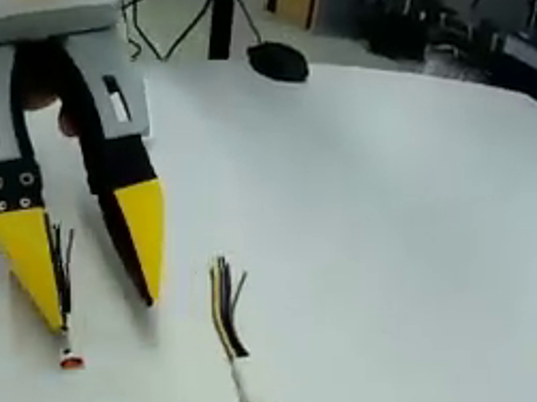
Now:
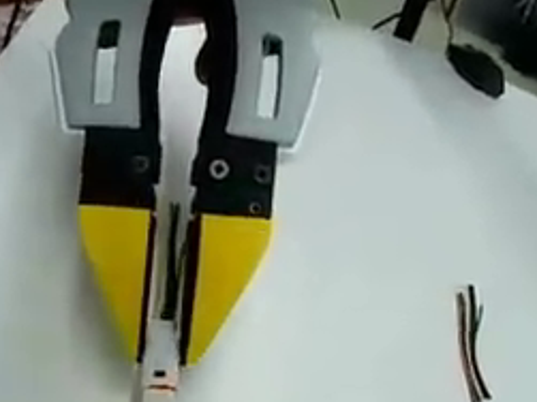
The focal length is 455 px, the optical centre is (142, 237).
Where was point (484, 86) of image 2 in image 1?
[284, 74]
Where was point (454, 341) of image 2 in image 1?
[210, 312]
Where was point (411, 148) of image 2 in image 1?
[176, 155]
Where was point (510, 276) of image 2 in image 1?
[290, 237]
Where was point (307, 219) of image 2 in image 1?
hidden
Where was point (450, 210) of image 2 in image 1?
[213, 197]
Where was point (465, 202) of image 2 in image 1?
[235, 184]
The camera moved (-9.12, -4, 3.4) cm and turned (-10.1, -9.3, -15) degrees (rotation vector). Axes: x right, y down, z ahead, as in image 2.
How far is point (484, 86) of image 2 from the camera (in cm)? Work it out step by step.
Match in image 1: (284, 74)
Lens distortion: too large to triangulate
Depth by eye ≈ 38.9 cm
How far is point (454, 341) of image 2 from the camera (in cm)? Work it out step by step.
Match in image 1: (210, 312)
Lens distortion: too large to triangulate
Depth by eye ≈ 17.6 cm
